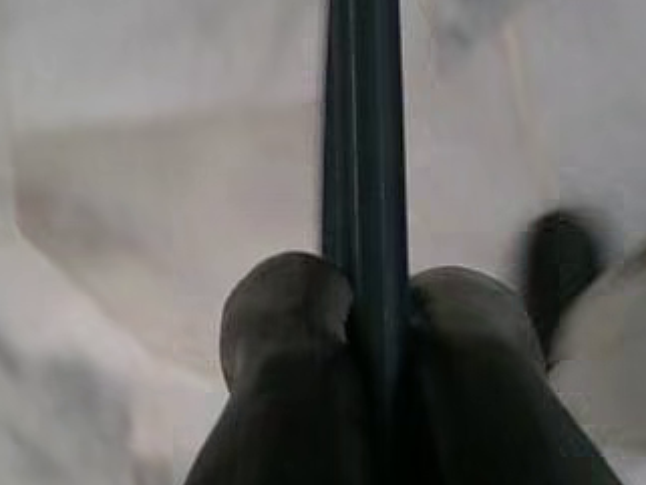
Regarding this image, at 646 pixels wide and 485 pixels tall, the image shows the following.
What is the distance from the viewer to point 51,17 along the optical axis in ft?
2.206

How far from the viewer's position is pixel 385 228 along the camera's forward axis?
0.090 m

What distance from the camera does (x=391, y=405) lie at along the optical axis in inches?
2.99

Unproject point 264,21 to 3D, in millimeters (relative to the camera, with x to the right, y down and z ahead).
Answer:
(-46, -174, 644)

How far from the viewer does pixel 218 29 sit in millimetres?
650

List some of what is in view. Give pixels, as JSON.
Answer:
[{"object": "black hanger", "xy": [367, 21]}]

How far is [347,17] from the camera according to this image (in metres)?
0.100

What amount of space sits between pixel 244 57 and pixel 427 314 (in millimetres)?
590

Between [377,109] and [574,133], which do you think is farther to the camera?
[574,133]

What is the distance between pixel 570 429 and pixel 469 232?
1.852ft

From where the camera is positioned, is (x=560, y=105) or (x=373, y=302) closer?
(x=373, y=302)

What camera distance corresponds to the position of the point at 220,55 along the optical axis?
65.1cm

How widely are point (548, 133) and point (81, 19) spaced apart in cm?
38.4

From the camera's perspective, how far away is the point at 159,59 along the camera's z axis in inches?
25.89

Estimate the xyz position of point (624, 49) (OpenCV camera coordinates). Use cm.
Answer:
(22.3, -14.2, 60.7)

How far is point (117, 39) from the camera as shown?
66.3cm

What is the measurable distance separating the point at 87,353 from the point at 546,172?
15.54 inches
